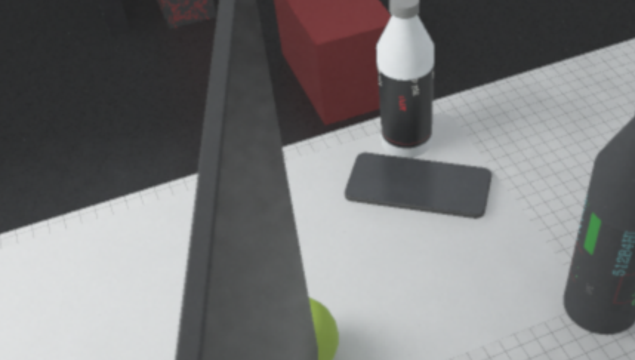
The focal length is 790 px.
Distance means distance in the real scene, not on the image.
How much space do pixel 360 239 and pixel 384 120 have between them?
0.492 feet

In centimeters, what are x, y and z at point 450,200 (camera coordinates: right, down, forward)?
(14.8, 2.2, 87.0)

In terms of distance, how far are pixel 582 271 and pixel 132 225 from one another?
489mm

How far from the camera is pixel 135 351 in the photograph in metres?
0.779

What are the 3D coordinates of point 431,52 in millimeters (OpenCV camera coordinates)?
(122, -136, 852)

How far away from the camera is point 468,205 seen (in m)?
0.862

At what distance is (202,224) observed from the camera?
0.265 meters

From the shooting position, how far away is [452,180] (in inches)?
35.13

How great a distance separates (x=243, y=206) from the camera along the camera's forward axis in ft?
1.076

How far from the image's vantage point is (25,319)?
0.821m

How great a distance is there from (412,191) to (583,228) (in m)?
0.247

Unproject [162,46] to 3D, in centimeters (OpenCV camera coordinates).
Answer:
(-52.1, -44.9, 281.0)

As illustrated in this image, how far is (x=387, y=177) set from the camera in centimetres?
90.5

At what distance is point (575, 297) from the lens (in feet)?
2.391

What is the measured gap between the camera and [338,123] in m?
2.448
